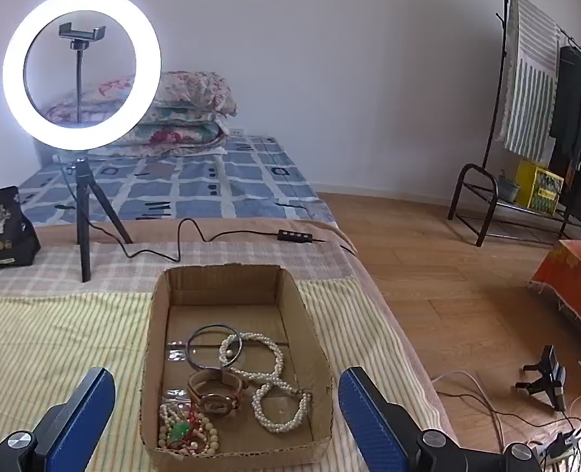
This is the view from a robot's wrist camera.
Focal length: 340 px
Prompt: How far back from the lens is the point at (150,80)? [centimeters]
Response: Somewhere near 40.7 cm.

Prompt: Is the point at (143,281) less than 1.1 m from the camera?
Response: Yes.

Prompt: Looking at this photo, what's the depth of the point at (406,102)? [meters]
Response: The point at (406,102) sits about 1.767 m away.

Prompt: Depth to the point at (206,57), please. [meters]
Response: Depth: 1.472 m.

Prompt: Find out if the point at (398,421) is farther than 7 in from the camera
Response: No.

